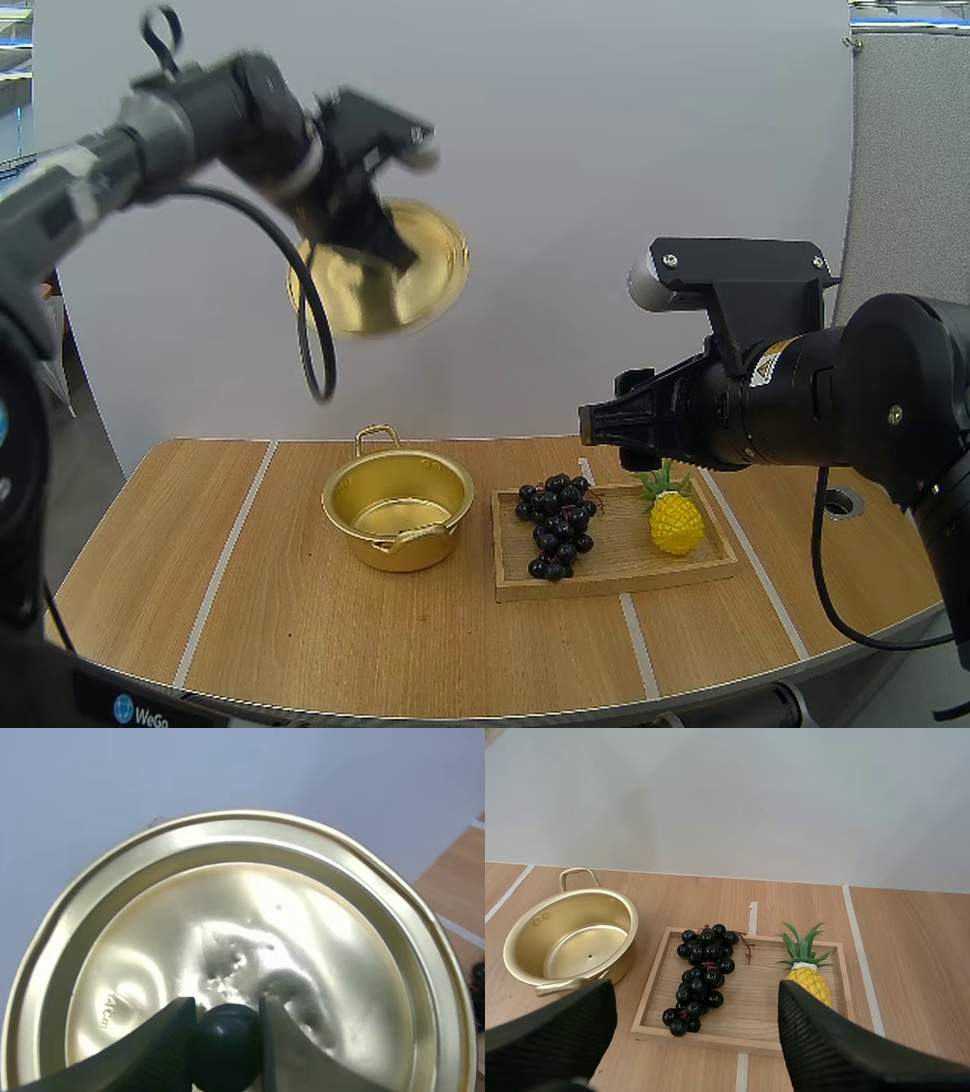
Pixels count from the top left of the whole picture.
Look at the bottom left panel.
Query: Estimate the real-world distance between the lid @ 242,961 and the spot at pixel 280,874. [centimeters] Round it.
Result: 4
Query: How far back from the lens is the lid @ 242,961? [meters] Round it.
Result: 0.14
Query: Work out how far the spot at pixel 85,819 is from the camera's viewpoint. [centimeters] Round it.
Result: 24
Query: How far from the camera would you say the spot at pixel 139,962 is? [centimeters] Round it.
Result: 15
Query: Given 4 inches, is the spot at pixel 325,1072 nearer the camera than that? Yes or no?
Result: Yes
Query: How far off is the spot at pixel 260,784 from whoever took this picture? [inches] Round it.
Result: 12
